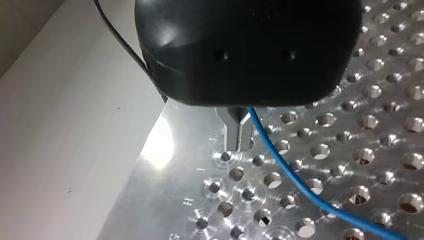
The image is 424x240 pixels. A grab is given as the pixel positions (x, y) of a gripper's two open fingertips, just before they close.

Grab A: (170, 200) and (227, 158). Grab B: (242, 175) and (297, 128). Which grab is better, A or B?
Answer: B

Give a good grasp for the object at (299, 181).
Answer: [[237, 190], [315, 125]]

